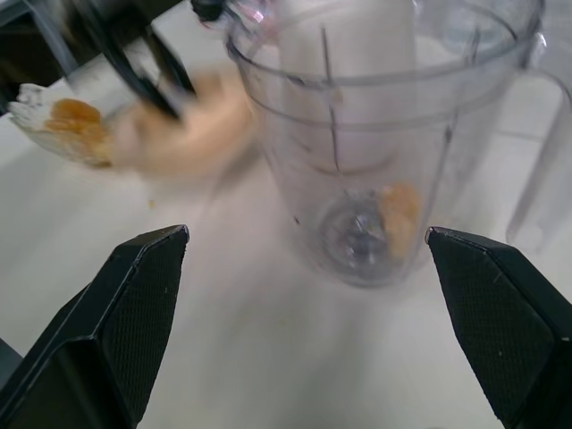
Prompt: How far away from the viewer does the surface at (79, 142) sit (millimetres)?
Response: 382

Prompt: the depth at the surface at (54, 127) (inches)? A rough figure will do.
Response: 16

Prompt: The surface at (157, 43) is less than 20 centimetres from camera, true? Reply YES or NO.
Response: NO

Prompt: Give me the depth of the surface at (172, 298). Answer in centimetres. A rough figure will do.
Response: 9

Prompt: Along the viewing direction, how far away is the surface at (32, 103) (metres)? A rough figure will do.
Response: 0.42

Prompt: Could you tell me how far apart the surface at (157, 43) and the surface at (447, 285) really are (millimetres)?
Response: 245

